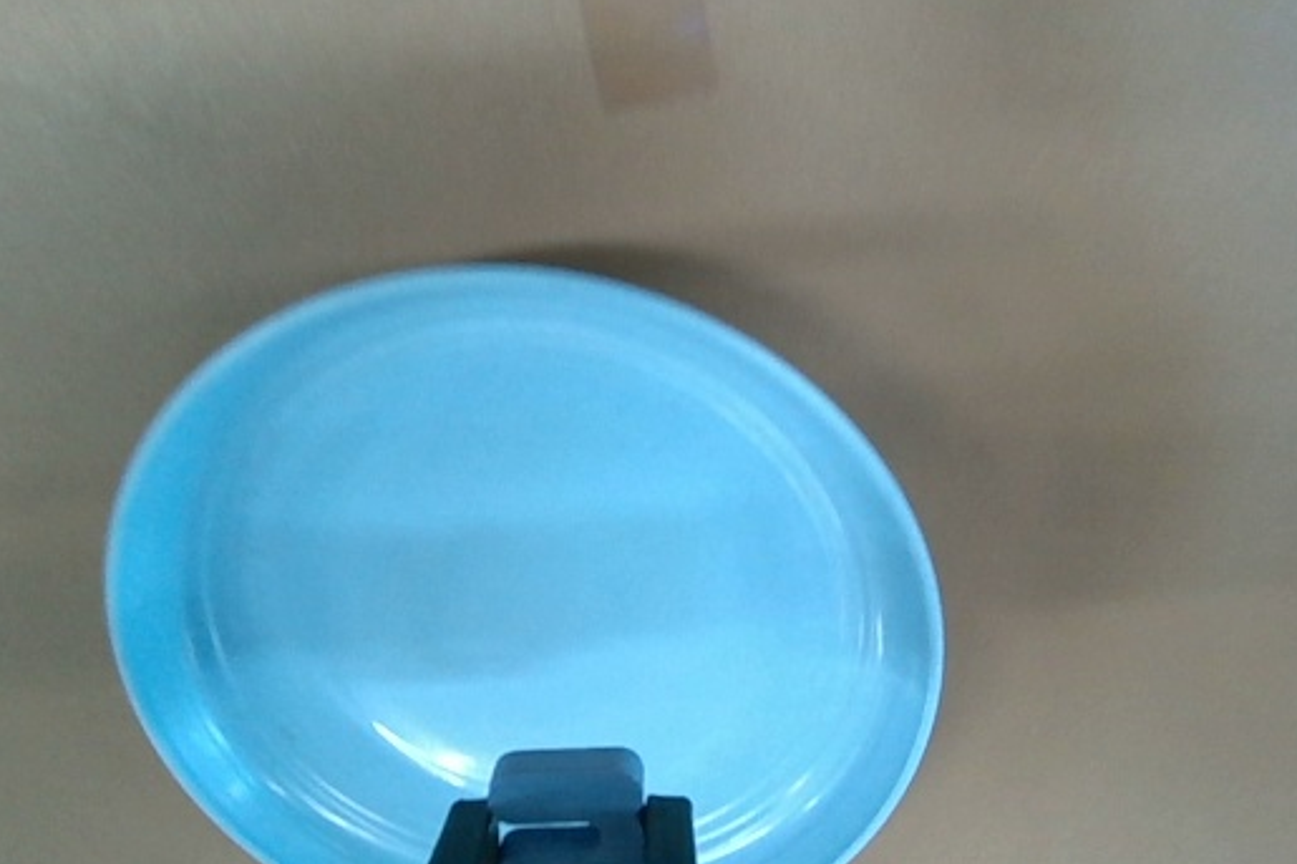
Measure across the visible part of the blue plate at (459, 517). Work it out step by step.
Actual span ≈ 18.9 cm
Edges: (109, 584), (935, 584)
Apparent span = 935 - 109 = 826 px
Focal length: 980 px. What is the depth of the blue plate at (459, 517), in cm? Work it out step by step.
Depth = focal length * actual span / apparent span = 980 * 18.9 / 826 = 22.4 cm
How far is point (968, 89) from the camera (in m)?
0.193
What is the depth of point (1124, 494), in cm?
22.9
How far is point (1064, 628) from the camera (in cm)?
24.6
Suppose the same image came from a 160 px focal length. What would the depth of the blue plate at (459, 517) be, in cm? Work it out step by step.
Depth = focal length * actual span / apparent span = 160 * 18.9 / 826 = 3.7 cm
